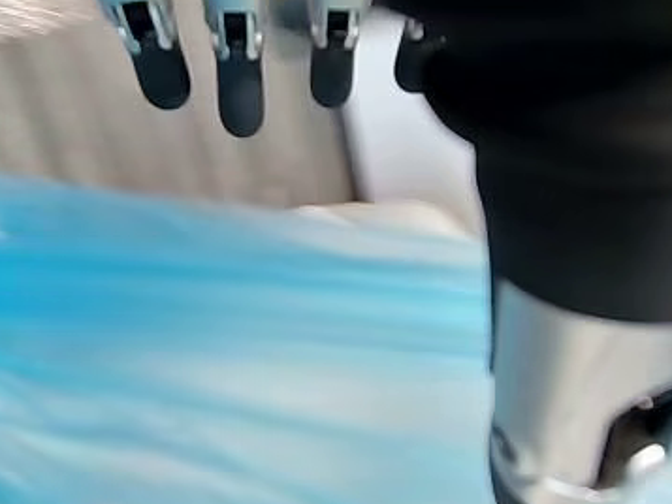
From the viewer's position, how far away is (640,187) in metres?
0.06

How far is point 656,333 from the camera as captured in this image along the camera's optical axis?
0.07 meters

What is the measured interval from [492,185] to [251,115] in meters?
0.13

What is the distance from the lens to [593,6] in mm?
48

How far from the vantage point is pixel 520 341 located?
0.07 meters

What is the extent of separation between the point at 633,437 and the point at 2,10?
0.88m

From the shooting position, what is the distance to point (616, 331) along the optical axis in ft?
0.21

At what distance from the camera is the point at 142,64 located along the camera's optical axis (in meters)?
0.17

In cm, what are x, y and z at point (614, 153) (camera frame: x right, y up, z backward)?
(2.5, 0.9, -5.3)

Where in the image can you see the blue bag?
(134, 409)

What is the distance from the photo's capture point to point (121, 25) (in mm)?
150

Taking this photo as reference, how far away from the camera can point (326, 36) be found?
0.552 ft

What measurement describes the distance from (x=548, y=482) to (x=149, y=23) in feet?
0.46

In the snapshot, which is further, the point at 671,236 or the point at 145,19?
the point at 145,19

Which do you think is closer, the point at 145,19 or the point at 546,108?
the point at 546,108

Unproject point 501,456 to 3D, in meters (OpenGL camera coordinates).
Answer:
(0.025, -0.030, -0.089)

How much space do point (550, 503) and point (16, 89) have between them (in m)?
0.85

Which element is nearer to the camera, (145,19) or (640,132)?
(640,132)
